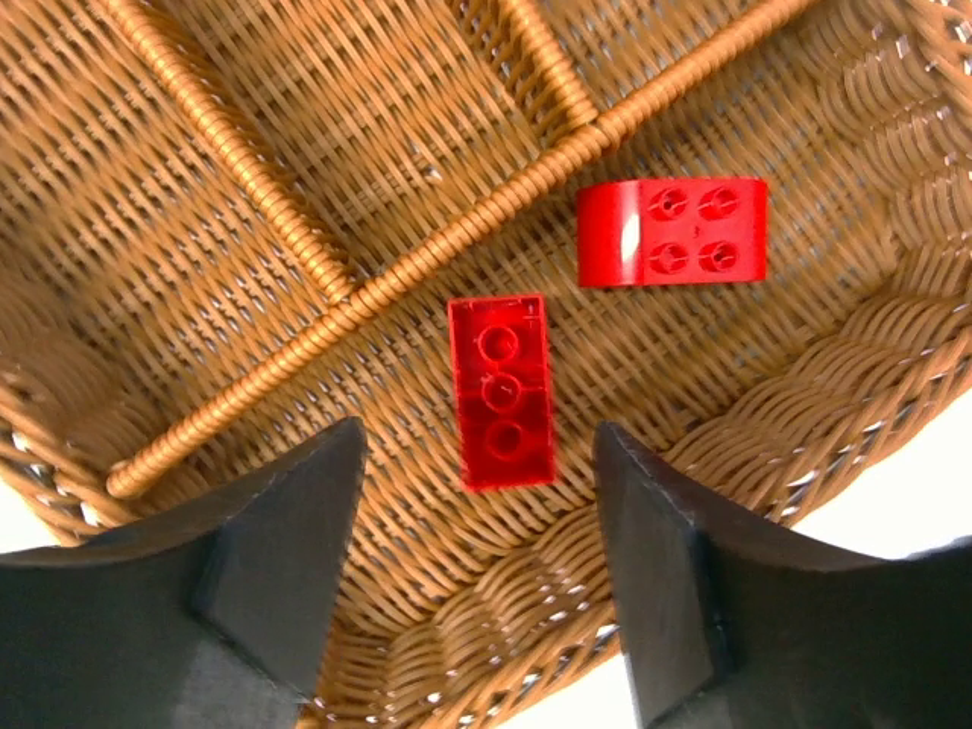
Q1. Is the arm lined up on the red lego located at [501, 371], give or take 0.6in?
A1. No.

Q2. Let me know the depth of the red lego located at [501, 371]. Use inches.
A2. Maybe 8in.

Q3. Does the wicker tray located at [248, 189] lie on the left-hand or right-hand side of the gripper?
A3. Left for the wicker tray located at [248, 189].

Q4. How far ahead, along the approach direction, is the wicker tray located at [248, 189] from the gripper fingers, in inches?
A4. 2in.

